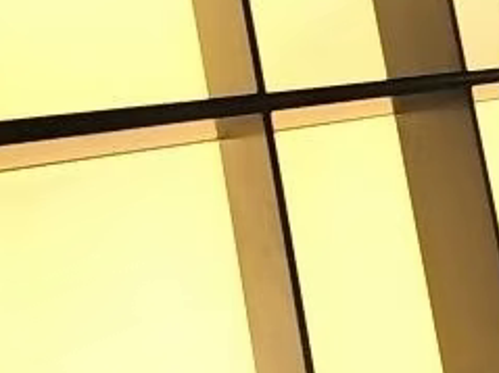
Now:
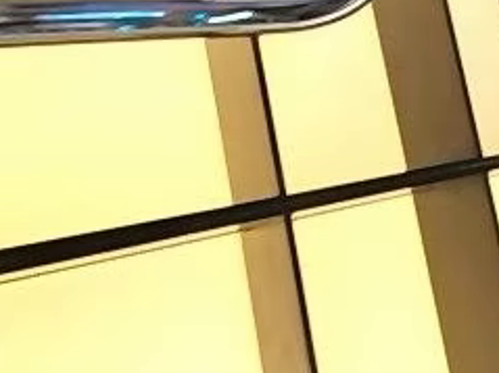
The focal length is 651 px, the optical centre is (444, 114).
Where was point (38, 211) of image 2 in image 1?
[12, 107]
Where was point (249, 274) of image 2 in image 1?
[229, 179]
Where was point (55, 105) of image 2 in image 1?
[27, 0]
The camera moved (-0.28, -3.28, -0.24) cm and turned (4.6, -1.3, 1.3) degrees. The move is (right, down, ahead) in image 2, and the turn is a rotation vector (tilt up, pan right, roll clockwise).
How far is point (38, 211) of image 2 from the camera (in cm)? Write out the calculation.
In image 1: (12, 107)
Lens distortion: small
Corrected for the turn = (12, 107) rotated by (-4.6, 1.3, -1.3) degrees = (32, 169)
Parallax in y = 169 - 211 = -42 px
Pixels from centre = 169 - 114 = 55 px
Depth = (focal length · move down - pixels from centre · move ahead) / parallax = (651 · (-3.28) - 55 · (-0.24)) / (-42) = (-2135.28 - (-13.2)) / (-42) = -2122.08 / (-42) = 50.5 cm
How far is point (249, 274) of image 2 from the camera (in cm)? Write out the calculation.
In image 1: (229, 179)
Lens distortion: small
Corrected for the turn = (229, 179) rotated by (-4.6, 1.3, -1.3) degrees = (245, 236)
Parallax in y = 236 - 274 = -38 px
Pixels from centre = 236 - 114 = 122 px
Depth = (focal length · move down - pixels from centre · move ahead) / parallax = (651 · (-3.28) - 122 · (-0.24)) / (-38) = (-2135.28 - (-29.28)) / (-38) = -2106 / (-38) = 55.4 cm
